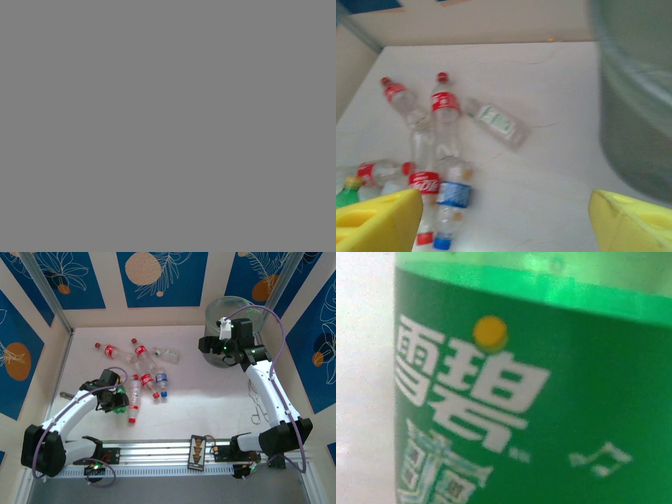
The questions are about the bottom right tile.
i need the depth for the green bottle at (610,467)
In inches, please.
It's roughly 1.8 in from the lens.

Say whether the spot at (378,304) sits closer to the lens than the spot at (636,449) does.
No

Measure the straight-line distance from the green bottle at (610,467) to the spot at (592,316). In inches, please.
It's about 0.7 in.

